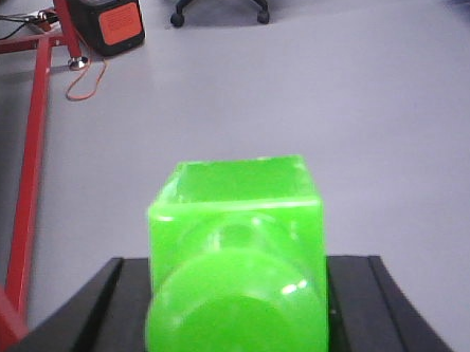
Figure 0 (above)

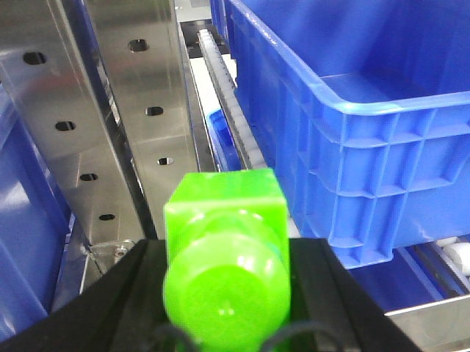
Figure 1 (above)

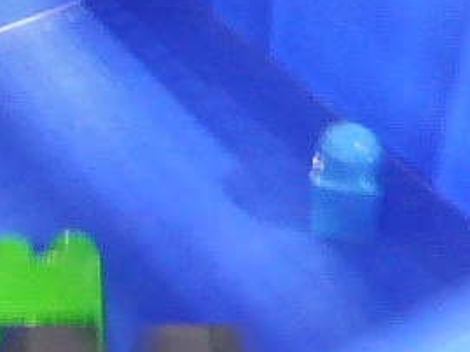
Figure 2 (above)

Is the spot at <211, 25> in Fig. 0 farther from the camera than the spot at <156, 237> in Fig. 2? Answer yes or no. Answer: yes
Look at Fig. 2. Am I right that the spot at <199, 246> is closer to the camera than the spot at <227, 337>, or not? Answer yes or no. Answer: no
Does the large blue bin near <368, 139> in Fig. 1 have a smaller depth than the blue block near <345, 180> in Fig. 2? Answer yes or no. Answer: yes
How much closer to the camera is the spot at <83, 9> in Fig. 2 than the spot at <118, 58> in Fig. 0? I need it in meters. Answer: 1.56 metres
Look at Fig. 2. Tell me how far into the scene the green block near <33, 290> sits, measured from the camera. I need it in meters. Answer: about 0.39 metres
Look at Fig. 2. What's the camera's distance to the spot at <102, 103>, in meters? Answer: about 0.52 metres
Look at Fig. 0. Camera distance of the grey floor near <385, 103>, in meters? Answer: about 1.85 metres
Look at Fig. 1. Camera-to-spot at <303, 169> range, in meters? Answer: about 0.34 metres
